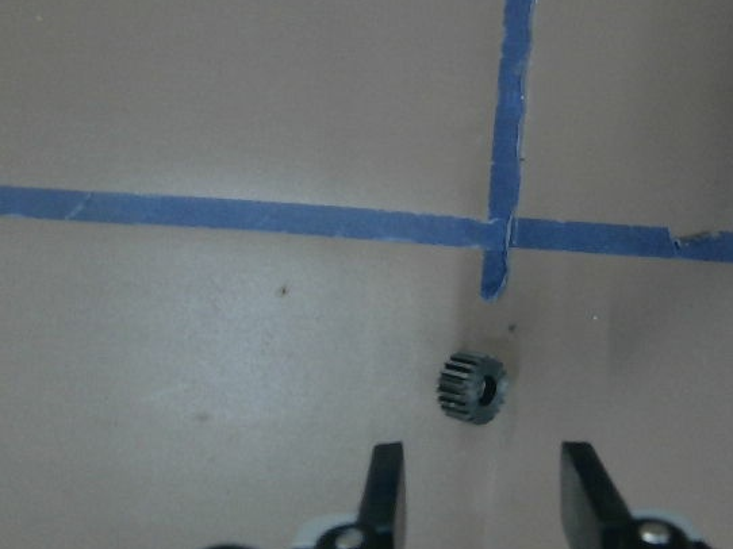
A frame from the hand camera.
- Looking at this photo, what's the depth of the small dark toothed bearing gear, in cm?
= 20.0
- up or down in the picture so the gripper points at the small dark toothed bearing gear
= up
